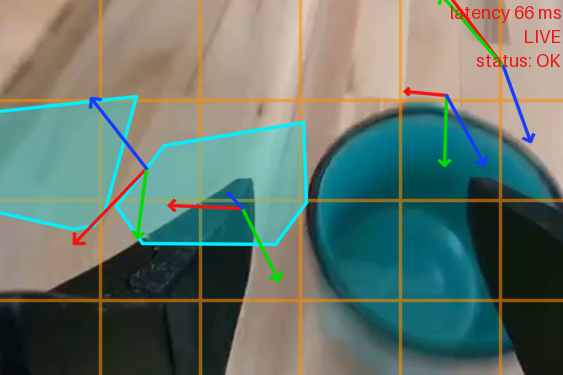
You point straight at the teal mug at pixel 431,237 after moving 58 mm to the right and 110 mm down.
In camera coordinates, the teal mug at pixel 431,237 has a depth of 286 mm.
